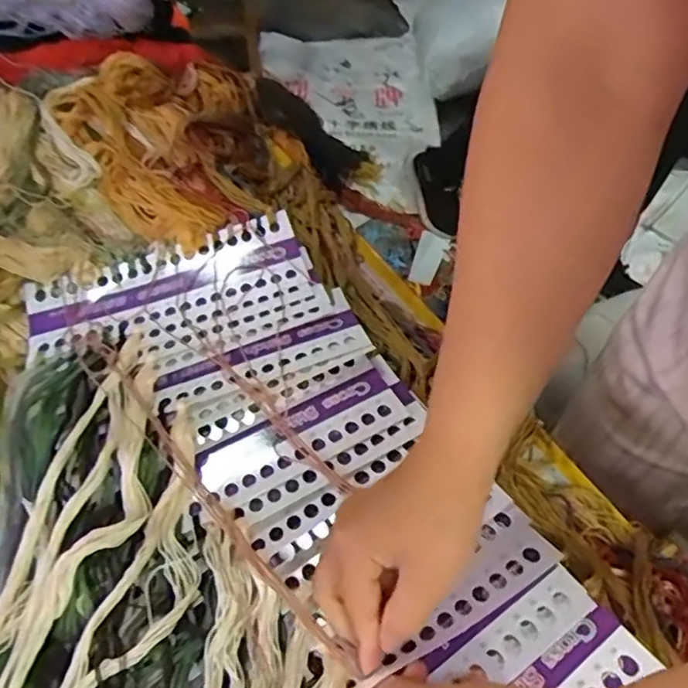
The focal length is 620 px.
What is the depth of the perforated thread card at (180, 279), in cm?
55.0
